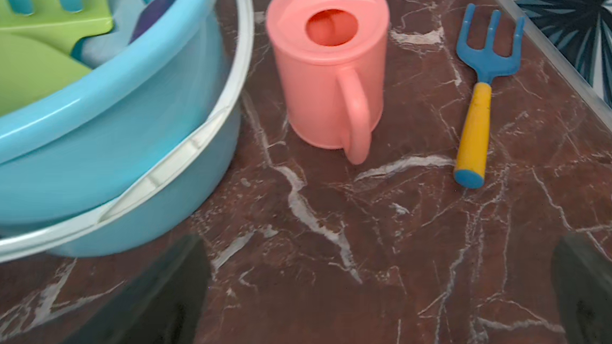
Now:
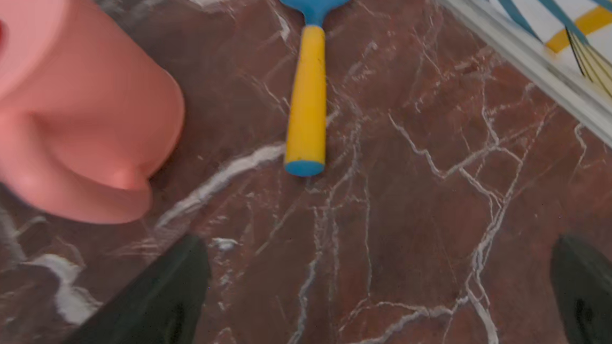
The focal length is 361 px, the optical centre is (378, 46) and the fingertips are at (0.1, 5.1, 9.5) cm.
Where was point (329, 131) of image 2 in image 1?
[487, 163]
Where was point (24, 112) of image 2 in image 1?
[356, 70]
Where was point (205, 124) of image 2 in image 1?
[394, 124]
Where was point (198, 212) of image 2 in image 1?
[384, 181]
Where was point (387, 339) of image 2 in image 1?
[513, 330]
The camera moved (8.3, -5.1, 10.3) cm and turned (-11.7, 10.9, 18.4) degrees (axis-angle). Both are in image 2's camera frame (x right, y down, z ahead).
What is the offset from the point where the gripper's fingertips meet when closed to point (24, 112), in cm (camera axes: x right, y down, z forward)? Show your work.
In image 1: (356, 70)
Lens distortion: small
Corrected for the turn = (356, 70) rotated by (11.7, -10.9, -18.4) degrees = (283, 14)
Disparity in x = 283 − 24 = 259 px
Pixels from centre = 283 − 378 = -95 px
Depth = (focal length × move right − pixels from centre × move ahead) / disparity = (361 × 8.3 − (-95) × 10.3) / 259 = (2996.3 − (-978.5)) / 259 = 3974.8 / 259 = 15.3 cm
Right of the camera ≈ -15.0 cm
Down from the camera ≈ 2.6 cm
Offset = (right, down, depth) − fingertips = (-15.0, 2.6, 15.3) − (0.1, 5.1, 9.5) = (-15.1, -2.5, 5.8) cm
Is that point where the fingertips would close? no
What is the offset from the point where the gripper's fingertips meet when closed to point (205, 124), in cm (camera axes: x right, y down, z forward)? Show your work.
In image 1: (394, 124)
Lens distortion: small
Corrected for the turn = (394, 124) rotated by (11.7, -10.9, -18.4) degrees = (338, 52)
Disparity in x = 338 − 205 = 133 px
Pixels from centre = 338 − 378 = -40 px
Depth = (focal length × move right − pixels from centre × move ahead) / disparity = (361 × 8.3 − (-40) × 10.3) / 133 = (2996.3 − (-412)) / 133 = 3408.3 / 133 = 25.6 cm
Right of the camera ≈ -12.3 cm
Down from the camera ≈ 5.1 cm
Offset = (right, down, depth) − fingertips = (-12.3, 5.1, 25.6) − (0.1, 5.1, 9.5) = (-12.4, 0.0, 16.1) cm
Is that point where the fingertips would close? no
